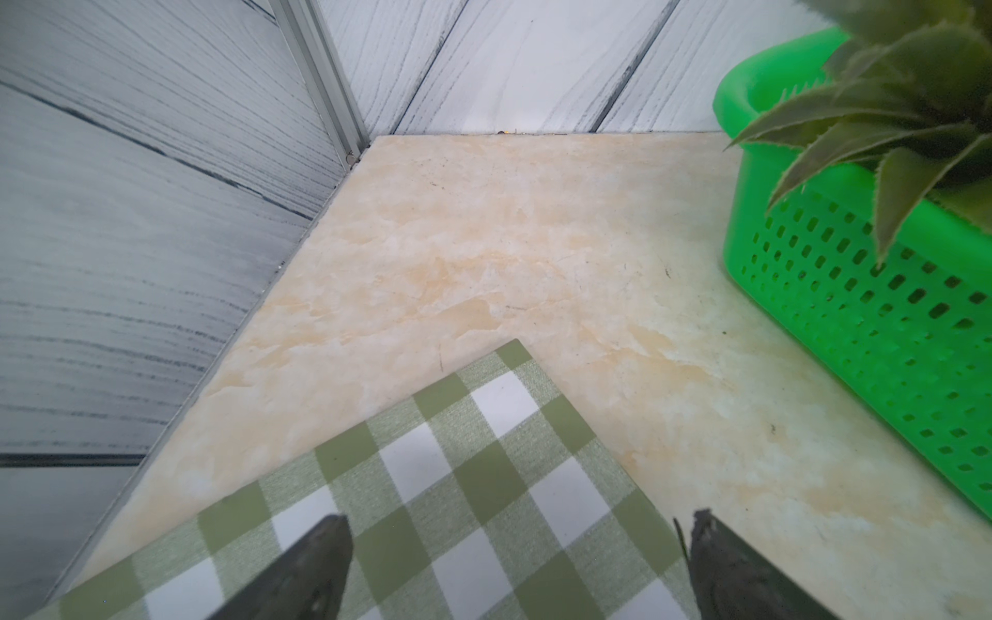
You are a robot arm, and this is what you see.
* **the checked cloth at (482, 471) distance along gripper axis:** 0.047 meters
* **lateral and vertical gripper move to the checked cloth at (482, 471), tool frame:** Left by 0.011 meters / down by 0.033 meters
